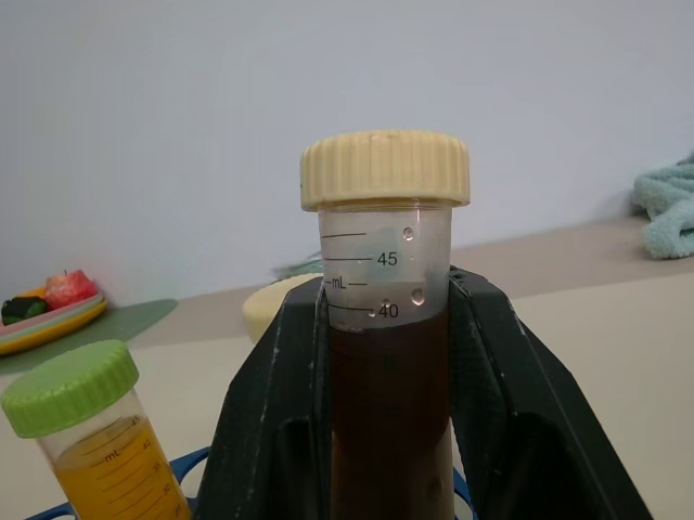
Need depth of the cream-capped brown tube at <384, 326> from the camera. (in metres)
=> Approximately 0.08 metres.
How much further away from here is the surface at <68, 460> than the surface at <389, 163> in metres?
=> Approximately 0.05 metres.
Which is at less depth: the surface at <99, 452> or the surface at <91, 289>?
=> The surface at <99, 452>.
How far away does the surface at <426, 190> sit from the point where this was shot in metres?
=> Approximately 0.07 metres.
Estimate the distance from the camera to the surface at <328, 168>. (in metres)
=> Approximately 0.07 metres.
